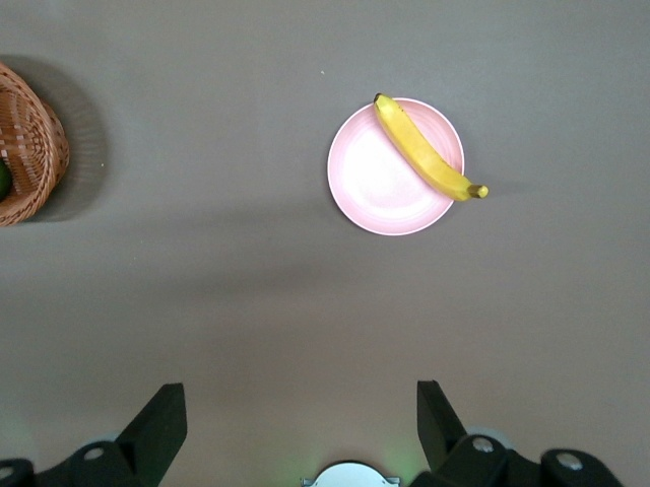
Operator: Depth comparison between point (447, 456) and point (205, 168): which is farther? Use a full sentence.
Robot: Of point (447, 456) and point (205, 168), the more distant from the viewpoint is point (205, 168).
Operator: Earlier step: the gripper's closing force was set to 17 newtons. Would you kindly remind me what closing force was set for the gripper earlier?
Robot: The gripper's closing force was set to 17 newtons.
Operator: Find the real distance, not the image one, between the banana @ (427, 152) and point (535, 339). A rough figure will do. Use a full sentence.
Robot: Point (535, 339) lies at a distance from the banana @ (427, 152) of about 367 mm.
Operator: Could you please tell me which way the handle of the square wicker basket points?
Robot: The basket looks rounded, with no handle visible.
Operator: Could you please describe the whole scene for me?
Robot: A yellow banana rests on a round pink plate on a plain grey surface. Part of a brown woven basket with a dark green item inside shows at the left edge. Black gripper parts and a pale rounded object are visible along the bottom.
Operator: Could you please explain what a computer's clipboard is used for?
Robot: It temporarily holds copied or cut content so that it can be pasted elsewhere.
